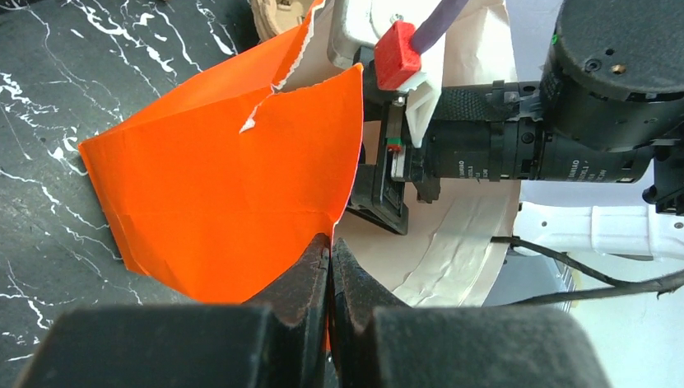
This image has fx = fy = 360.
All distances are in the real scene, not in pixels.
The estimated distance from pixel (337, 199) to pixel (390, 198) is 6 centimetres.
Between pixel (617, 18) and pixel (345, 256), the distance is 12 centimetres.
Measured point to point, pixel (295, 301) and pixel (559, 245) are 47 centimetres apart.
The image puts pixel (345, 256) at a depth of 11 centimetres.
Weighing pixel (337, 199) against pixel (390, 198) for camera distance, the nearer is pixel (337, 199).
